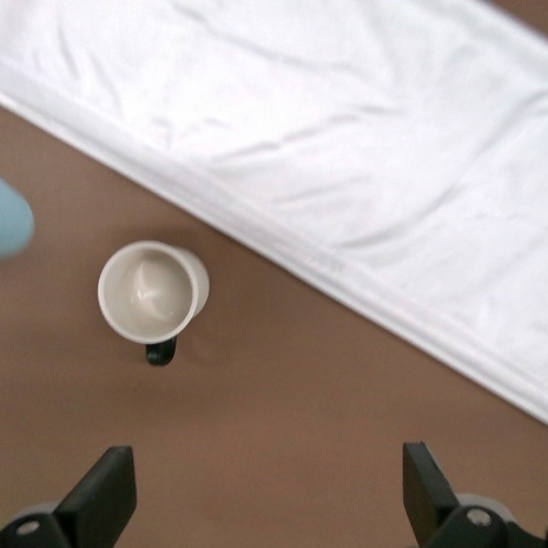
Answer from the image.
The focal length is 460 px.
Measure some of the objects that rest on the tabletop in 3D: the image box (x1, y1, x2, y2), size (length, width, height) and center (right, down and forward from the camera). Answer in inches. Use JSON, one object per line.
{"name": "white mug", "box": [98, 240, 210, 365], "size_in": [4.4, 3.9, 3.0], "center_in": [-4.7, 0.7, 18.8]}

